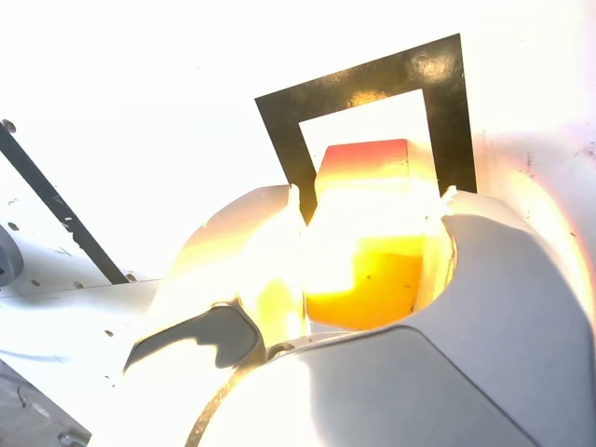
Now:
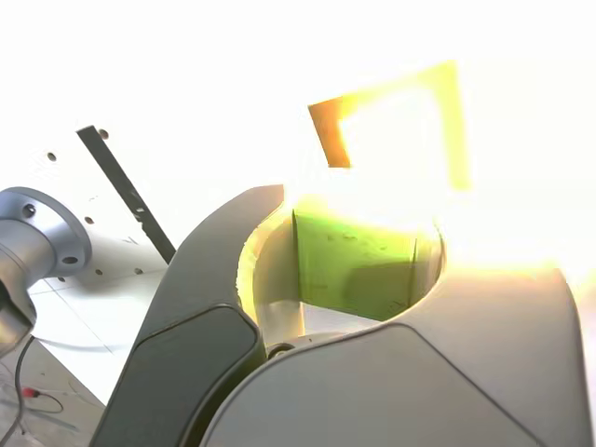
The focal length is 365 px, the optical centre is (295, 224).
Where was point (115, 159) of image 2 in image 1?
[30, 159]
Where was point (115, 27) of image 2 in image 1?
out of view
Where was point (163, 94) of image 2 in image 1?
[73, 80]
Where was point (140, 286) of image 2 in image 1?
[83, 300]
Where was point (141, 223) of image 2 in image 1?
[71, 234]
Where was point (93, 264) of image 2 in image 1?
[27, 275]
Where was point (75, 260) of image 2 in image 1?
[2, 271]
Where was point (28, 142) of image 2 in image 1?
out of view
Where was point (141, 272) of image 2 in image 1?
[81, 286]
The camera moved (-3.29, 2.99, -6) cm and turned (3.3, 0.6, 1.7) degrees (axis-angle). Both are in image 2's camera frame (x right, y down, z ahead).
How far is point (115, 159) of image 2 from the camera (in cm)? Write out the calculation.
In image 1: (30, 159)
Lens distortion: small
Corrected for the turn = (30, 159) rotated by (-3.3, -0.6, -1.7) degrees = (25, 188)
Disparity in x = 25 − 115 = -90 px
Pixels from centre = 25 − 295 = -270 px
Depth = (focal length × move right − pixels from centre × move ahead) ÷ disparity = (365 × (-3.29) − (-270) × (-6)) ÷ (-90) = (-1200.85 − 1620) ÷ (-90) = -2820.85 ÷ (-90) = 31.3 cm
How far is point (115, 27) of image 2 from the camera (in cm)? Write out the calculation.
In image 1: out of view, so can't triangulate
Estimated depth ≈ 24.8 cm
